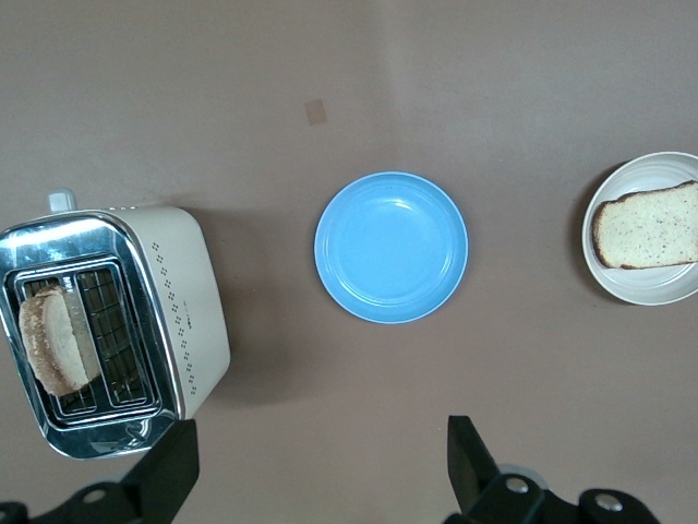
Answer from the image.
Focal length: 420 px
### side-to-side offset of the toaster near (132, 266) from fingertips
19.8 cm left

### Which way, and how far, should the hand shift sideways to be centered on the blue plate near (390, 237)?
6.1 cm right

### With 30 cm more along my pointing direction, would I still be short of the toaster? True or false?
False

### In the wrist-mounted camera's picture, how far above or below the tool's aim does the toaster appear?
4.1 cm up

### Relative to the claw's center line in the wrist camera, how far up or down is the blue plate?
6.6 cm up

### Tell me how much farther the gripper must advance to line up with the blue plate.
40.7 cm

